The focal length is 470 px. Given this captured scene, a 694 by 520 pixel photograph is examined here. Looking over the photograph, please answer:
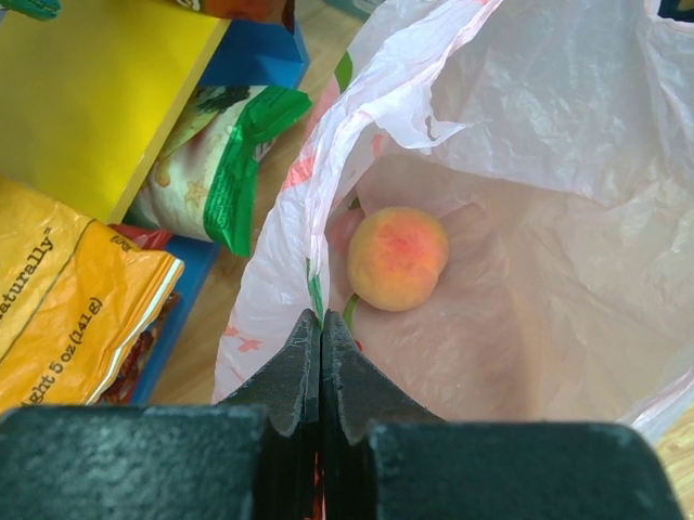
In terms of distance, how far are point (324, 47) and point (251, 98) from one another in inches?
6.27

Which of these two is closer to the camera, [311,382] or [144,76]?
[311,382]

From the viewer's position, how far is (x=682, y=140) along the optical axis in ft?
0.608

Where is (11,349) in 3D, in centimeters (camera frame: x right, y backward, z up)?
(-17.3, -23.1, -4.6)

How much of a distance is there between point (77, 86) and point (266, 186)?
176 millimetres

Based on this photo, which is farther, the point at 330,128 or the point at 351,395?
the point at 330,128

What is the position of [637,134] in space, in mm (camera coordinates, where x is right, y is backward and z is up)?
(121, -201, 53)

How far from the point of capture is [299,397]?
8.1cm

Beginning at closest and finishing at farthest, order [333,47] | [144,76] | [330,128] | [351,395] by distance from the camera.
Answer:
[351,395] → [330,128] → [144,76] → [333,47]

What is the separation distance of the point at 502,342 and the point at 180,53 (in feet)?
1.044

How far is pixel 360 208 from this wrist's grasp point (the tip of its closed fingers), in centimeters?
26.0

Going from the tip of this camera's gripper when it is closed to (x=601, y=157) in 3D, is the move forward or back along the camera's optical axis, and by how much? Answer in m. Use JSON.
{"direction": "forward", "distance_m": 0.068}

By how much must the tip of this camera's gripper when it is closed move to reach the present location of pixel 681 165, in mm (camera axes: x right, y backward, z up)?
(139, -39, 56)

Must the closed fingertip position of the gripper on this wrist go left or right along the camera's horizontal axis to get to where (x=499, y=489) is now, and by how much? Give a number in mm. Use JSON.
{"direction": "right", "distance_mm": 18}

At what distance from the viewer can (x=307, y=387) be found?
0.283 feet

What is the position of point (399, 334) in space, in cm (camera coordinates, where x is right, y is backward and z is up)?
(4.2, -38.0, -6.0)

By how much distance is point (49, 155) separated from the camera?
1.043 feet

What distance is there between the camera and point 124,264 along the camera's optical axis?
239mm

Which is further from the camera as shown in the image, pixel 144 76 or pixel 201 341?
pixel 201 341

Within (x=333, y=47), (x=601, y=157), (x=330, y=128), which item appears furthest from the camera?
(x=333, y=47)

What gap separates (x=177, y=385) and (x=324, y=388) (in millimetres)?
352

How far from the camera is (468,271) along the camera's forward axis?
37.6cm

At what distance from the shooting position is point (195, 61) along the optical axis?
0.327m

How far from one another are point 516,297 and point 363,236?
120 millimetres

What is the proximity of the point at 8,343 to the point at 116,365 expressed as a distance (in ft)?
0.201

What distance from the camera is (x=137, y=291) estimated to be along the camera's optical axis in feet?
0.780

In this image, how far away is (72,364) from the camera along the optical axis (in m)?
0.232
